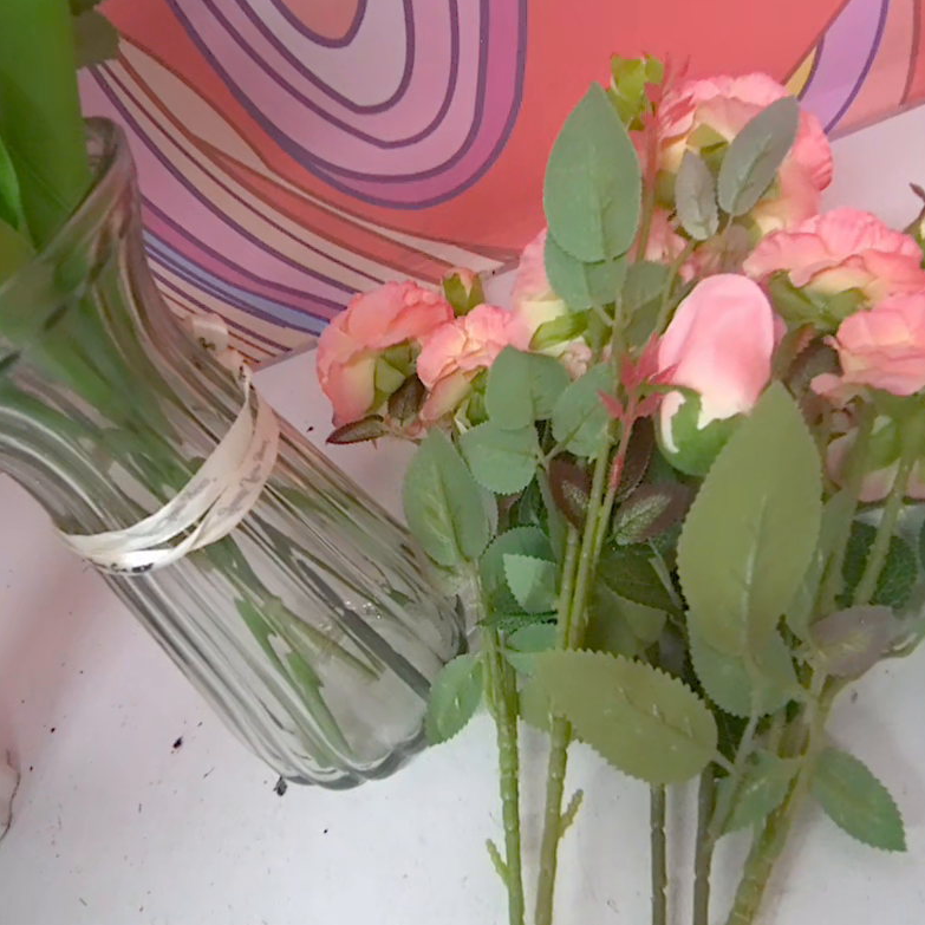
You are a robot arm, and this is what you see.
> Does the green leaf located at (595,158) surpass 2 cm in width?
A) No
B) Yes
B
